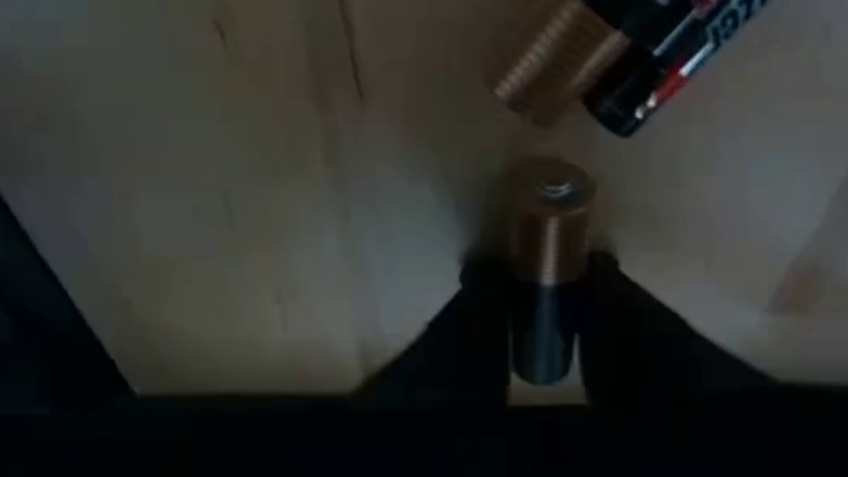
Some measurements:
lens-to-copper-topped battery at (566, 44) distance (centimetres) ... 6.2
the copper-topped battery at (566, 44) width estimate (centimetres) ... 1.5
